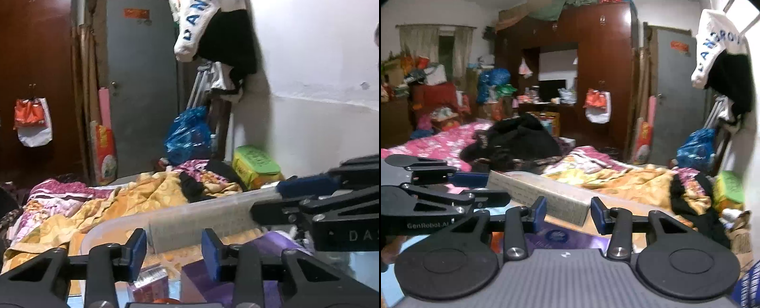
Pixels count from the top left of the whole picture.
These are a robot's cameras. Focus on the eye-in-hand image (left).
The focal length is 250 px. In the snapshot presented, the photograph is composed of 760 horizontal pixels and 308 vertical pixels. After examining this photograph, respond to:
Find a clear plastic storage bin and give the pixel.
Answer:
[121,225]

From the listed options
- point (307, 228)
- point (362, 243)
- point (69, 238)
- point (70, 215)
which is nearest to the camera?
point (362, 243)

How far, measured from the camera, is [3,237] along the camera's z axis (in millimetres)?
755

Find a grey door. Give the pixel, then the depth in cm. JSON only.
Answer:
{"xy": [140, 81], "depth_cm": 248.0}

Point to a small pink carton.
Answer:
[147,284]

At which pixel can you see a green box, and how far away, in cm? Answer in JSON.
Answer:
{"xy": [254, 164], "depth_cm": 118.9}

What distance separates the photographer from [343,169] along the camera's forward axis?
7.19 inches

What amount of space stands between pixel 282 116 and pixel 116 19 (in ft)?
6.487

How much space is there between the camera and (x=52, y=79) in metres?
1.897

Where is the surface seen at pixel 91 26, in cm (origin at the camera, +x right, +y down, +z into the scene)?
(-103.0, -140.4, 229.3)

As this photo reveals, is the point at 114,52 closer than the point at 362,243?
No

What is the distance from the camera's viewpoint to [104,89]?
2403 mm

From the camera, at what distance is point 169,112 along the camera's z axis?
2.688 m

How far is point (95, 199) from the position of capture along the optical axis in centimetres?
111.9

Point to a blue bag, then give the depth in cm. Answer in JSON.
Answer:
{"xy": [190, 131], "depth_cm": 158.5}

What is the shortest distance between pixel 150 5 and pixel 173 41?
1.573 feet

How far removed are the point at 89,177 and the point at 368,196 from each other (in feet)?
8.080

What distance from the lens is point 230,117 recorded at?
1637 mm

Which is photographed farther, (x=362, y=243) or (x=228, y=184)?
(x=228, y=184)

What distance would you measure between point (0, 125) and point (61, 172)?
2.509 feet

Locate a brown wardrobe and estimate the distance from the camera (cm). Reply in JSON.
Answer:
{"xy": [34, 58], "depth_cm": 178.0}

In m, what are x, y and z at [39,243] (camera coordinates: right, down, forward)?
(-0.510, 0.296, 0.698)

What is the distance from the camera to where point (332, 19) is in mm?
758
